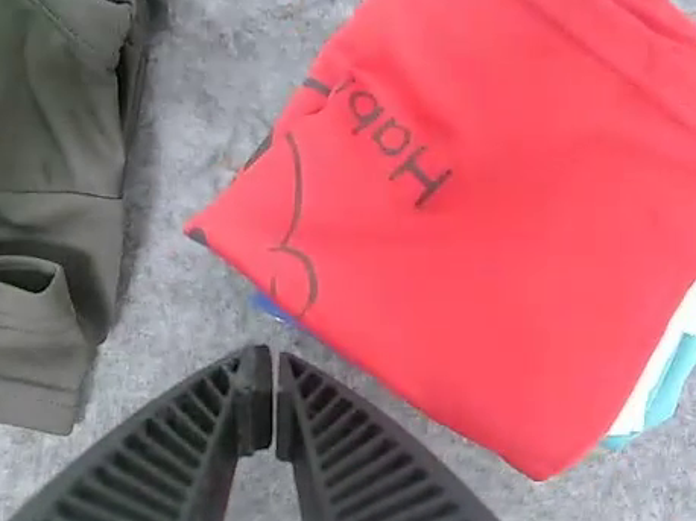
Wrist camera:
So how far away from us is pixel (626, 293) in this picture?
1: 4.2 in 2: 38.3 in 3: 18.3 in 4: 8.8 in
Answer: 4
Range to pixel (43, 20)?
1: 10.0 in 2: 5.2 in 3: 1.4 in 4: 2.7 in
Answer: 1
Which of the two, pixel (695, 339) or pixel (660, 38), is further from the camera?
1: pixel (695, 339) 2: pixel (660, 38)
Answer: 1
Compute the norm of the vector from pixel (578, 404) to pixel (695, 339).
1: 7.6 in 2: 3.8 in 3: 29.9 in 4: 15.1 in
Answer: 2
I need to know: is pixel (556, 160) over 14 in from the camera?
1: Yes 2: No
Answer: 2
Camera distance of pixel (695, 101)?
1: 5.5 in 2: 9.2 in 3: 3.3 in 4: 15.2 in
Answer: 2
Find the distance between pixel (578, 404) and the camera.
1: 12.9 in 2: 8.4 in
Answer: 2
